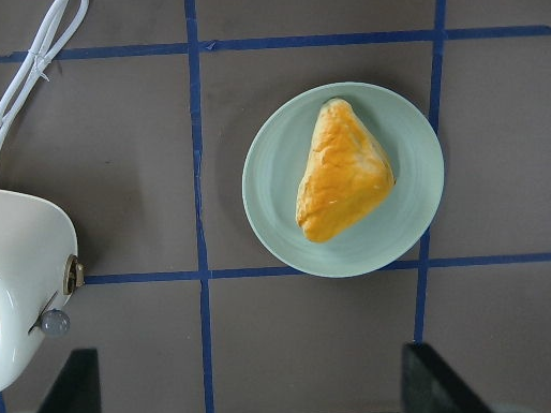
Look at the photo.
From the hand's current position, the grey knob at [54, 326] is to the left.
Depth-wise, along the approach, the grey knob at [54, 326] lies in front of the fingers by 23.0 cm.
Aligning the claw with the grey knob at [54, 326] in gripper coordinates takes 13.8 cm left and 8.2 cm down.
